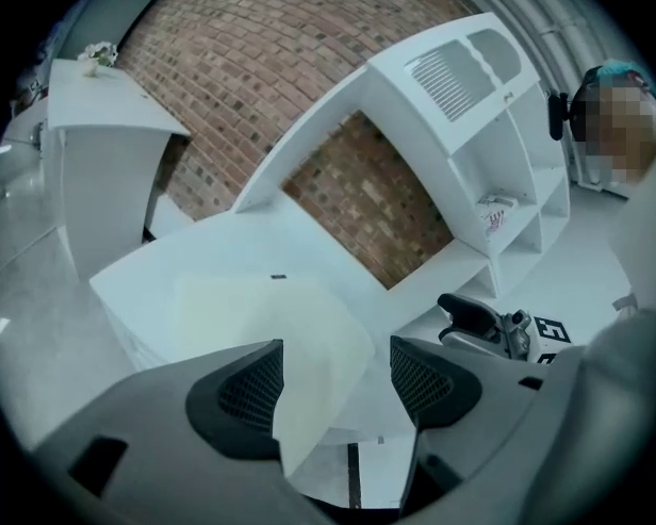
I want the one farther from the camera, the spot at x=458, y=283 or the spot at x=361, y=161. The spot at x=361, y=161.
Of the spot at x=415, y=354 and the spot at x=413, y=282, which lies nearer to the camera? The spot at x=415, y=354.
Which object lies further away from the lens, the spot at x=335, y=149 or the spot at x=274, y=166? The spot at x=335, y=149.
Not the pixel distance, the real one: how far is the spot at x=415, y=354 from the spot at x=283, y=208? Measure in millimetres. 638 millimetres.
At what distance from the camera does the spot at x=283, y=208 appear? Measure in millimetres. 607 millimetres.
